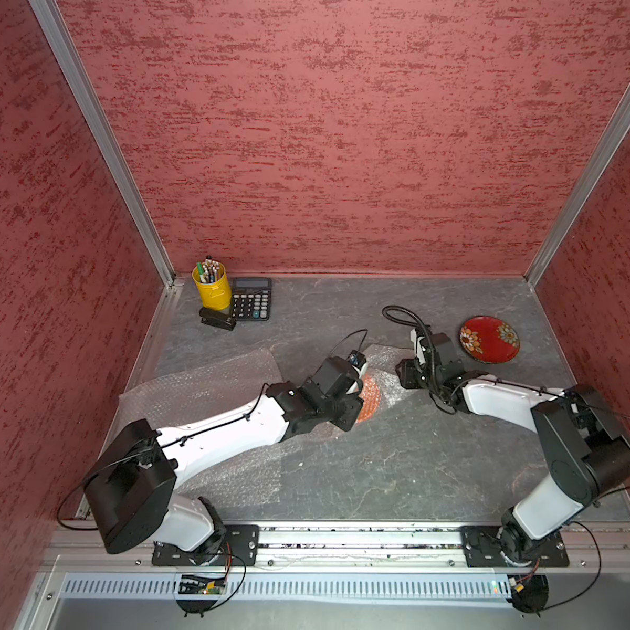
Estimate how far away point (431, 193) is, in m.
1.02
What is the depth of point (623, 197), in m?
0.89
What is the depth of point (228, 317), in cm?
109.5
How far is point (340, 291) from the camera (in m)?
1.20
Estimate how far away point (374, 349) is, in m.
1.02
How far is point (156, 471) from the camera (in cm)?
42.1
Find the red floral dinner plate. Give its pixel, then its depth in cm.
(490, 340), 107.0 cm
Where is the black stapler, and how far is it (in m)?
(221, 320), 1.083 m
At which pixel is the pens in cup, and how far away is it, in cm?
(209, 270), 101.1 cm
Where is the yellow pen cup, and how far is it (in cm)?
(214, 296), 108.6 cm
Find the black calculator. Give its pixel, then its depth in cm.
(251, 298), 114.1 cm
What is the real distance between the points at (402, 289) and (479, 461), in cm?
55.1
